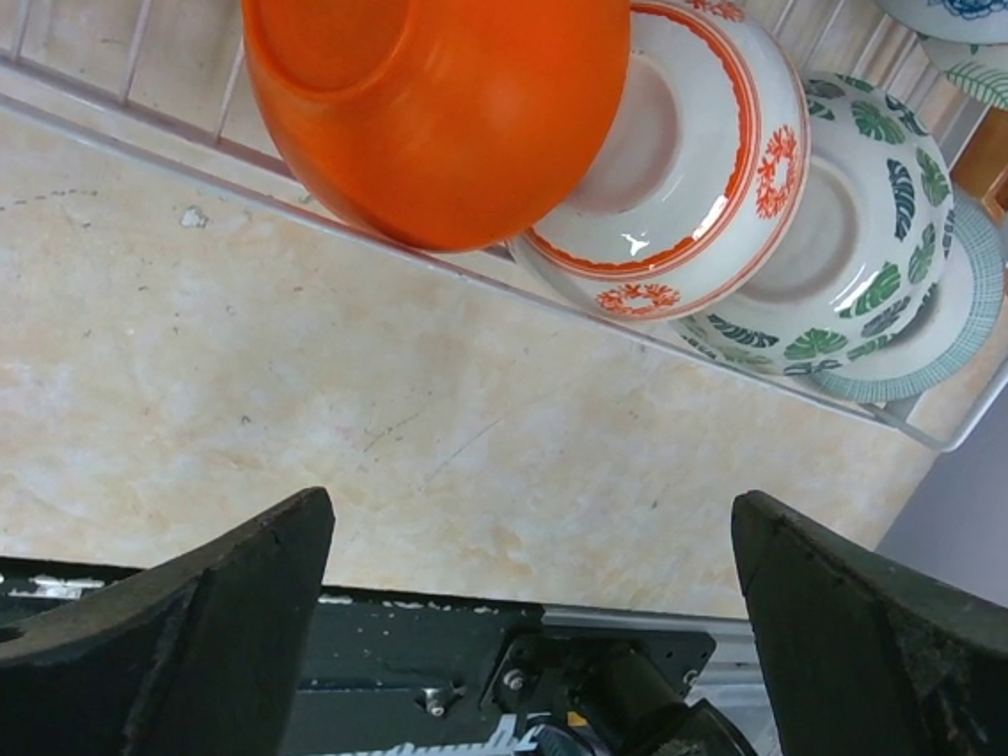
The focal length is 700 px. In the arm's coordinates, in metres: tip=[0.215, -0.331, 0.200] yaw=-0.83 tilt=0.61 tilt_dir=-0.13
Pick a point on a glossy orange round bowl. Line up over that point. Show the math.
Glossy orange round bowl: pixel (439, 112)
Going straight down, the gripper lands at: (329, 274)
Error right in the picture ≈ 0.006 m
Error up in the picture ≈ 0.073 m
Picture right, in the arm's axes = (cos(yaw), sin(yaw)) = (cos(-0.83), sin(-0.83)) = (0.675, -0.738)
Picture up, in the arm's axes = (-sin(yaw), cos(yaw)) = (0.738, 0.675)
Move = error right × picture right + error up × picture up = 0.006 × (0.675, -0.738) + 0.073 × (0.738, 0.675) = (0.058, 0.045) m
Goal = tip + move = (0.215, -0.331) + (0.058, 0.045) = (0.273, -0.286) m
Distance to move = √(0.058² + 0.045²) = 0.073 m
Lined up already (within 0.02 m)? 0.073 ≥ 0.02, so no
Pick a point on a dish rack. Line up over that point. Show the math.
Dish rack: pixel (845, 36)
Going straight down, the gripper lands at: (329, 274)
Error right in the picture ≈ 0.275 m
Error up in the picture ≈ 0.087 m
Picture right, in the arm's axes = (cos(yaw), sin(yaw)) = (cos(-0.83), sin(-0.83)) = (0.675, -0.738)
Picture up, in the arm's axes = (-sin(yaw), cos(yaw)) = (0.738, 0.675)
Move = error right × picture right + error up × picture up = 0.275 × (0.675, -0.738) + 0.087 × (0.738, 0.675) = (0.250, -0.144) m
Goal = tip + move = (0.215, -0.331) + (0.250, -0.144) = (0.465, -0.475) m
Distance to move = √(0.250² + (-0.144)²) = 0.289 m
Lined up already (within 0.02 m)? 0.289 ≥ 0.02, so no
